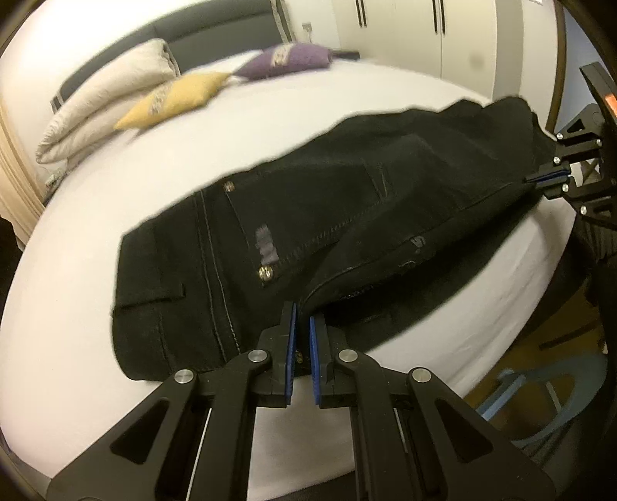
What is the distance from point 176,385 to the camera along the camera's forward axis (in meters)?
0.063

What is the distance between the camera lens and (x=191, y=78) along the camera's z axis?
718 millimetres

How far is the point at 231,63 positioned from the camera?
121.4cm

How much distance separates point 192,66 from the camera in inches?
47.89

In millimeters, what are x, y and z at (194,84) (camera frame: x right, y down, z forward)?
(-422, -677, 708)

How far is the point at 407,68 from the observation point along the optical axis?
128.8 centimetres

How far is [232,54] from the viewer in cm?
129.9

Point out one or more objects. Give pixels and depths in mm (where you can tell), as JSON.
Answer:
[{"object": "folded beige duvet", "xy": [99, 96]}, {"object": "purple cushion", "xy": [285, 58], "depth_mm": 764}, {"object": "yellow cushion", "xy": [174, 99], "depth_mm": 677}, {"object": "white bed", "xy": [115, 200]}]

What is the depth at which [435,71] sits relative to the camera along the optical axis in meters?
1.096

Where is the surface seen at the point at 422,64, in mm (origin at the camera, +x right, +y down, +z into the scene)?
(880, -1369, 1151)

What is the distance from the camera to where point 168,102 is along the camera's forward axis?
673 mm
